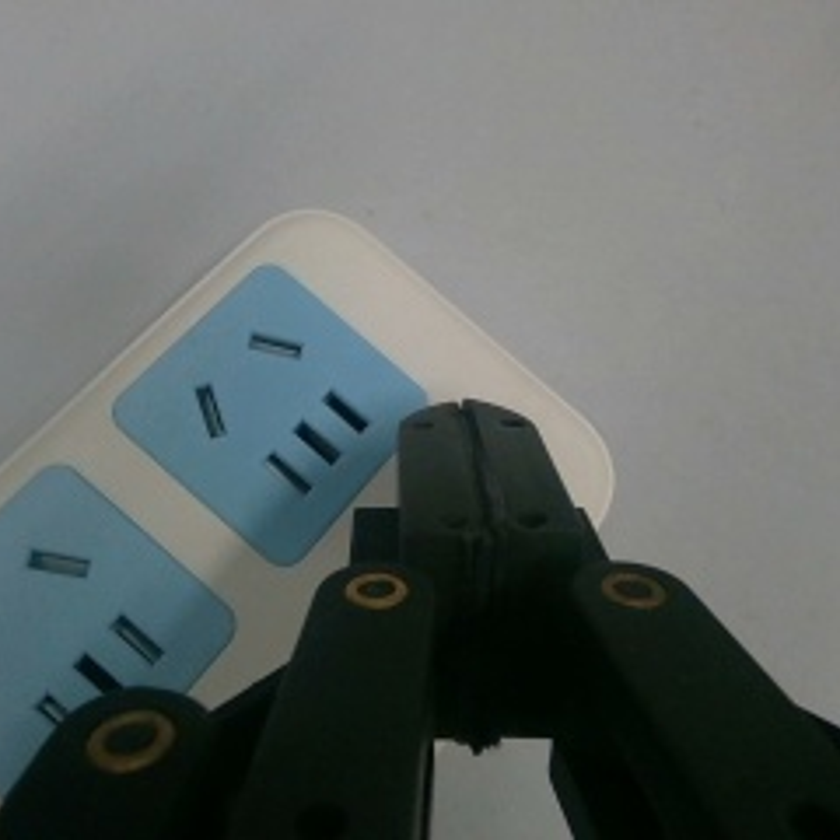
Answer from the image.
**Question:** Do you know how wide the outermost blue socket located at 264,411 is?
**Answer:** Something like 3.4 cm.

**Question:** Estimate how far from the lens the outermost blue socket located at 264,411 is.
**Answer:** Roughly 11.1 cm from the viewpoint.

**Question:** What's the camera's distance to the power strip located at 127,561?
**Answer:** The depth is 10.1 cm.

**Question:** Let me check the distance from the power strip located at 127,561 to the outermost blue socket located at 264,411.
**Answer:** It's about 2.8 cm.

